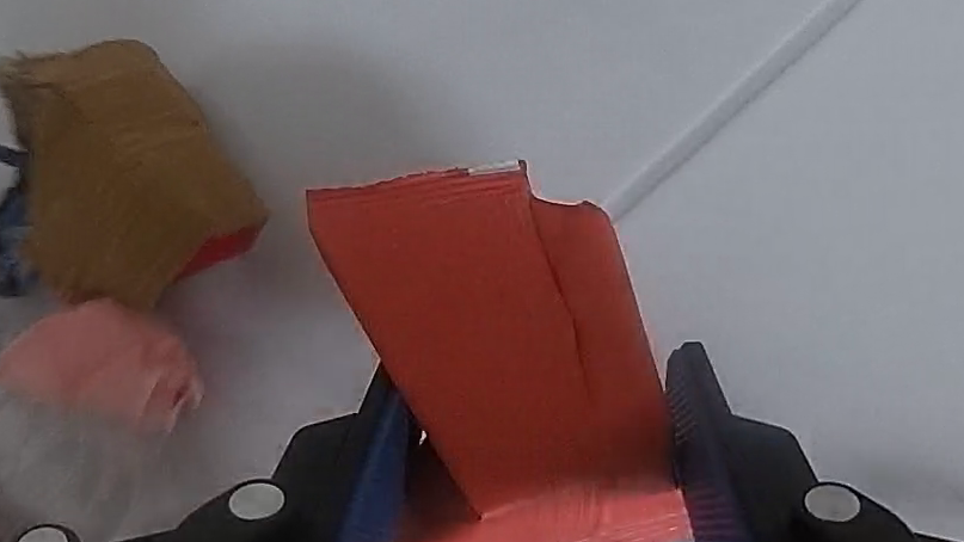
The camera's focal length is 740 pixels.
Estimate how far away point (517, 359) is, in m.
0.099
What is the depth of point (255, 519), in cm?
7.2
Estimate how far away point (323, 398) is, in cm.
17.6
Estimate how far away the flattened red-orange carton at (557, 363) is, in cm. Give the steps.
Real size ~ 3.6 cm
Edges: (400, 394), (649, 346)
Apparent size = sqrt((649 - 400)**2 + (394 - 346)**2) = 254 px
Distance = focal length * real size / apparent size = 740 * 3.6 / 254 = 10.5 cm
